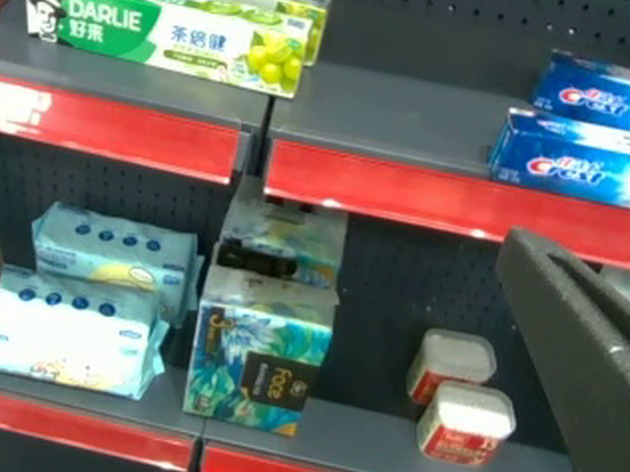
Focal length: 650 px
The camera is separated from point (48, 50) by 48.6cm.
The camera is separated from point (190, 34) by 49.1cm.
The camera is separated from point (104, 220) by 80.9cm.
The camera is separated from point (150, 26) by 49.0cm.
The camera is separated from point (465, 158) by 49.5cm.
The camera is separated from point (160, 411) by 72.7cm.
